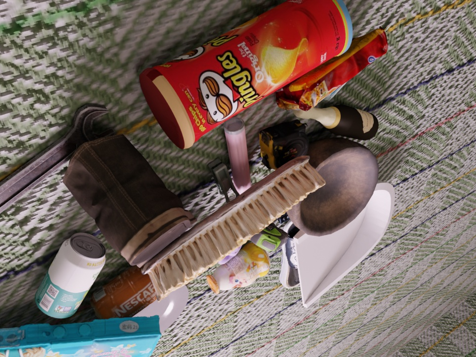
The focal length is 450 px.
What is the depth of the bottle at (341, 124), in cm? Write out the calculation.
Edge pixels: (293, 110), (377, 131)
Real span across the view: about 12.6 cm
Span in the image = sqrt((377 - 293)^2 + (131 - 110)^2) = 87 px
Distance = focal length * real span / span in the image = 450 * 12.6 / 87 = 65.2 cm
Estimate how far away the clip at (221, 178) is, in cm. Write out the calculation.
Edge pixels: (211, 162), (229, 201)
Real span across the view: about 6.0 cm
Span in the image = sqrt((229 - 211)^2 + (201 - 162)^2) = 43 px
Distance = focal length * real span / span in the image = 450 * 6.0 / 43 = 62.8 cm
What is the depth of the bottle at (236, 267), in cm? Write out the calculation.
Edge pixels: (215, 293), (265, 251)
Real span across the view: about 11.2 cm
Span in the image = sqrt((265 - 215)^2 + (293 - 251)^2) = 65 px
Distance = focal length * real span / span in the image = 450 * 11.2 / 65 = 77.5 cm
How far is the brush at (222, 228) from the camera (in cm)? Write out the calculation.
Edge pixels: (152, 283), (313, 167)
Real span across the view: about 26.2 cm
Span in the image = sqrt((313 - 152)^2 + (283 - 167)^2) = 198 px
Distance = focal length * real span / span in the image = 450 * 26.2 / 198 = 59.5 cm
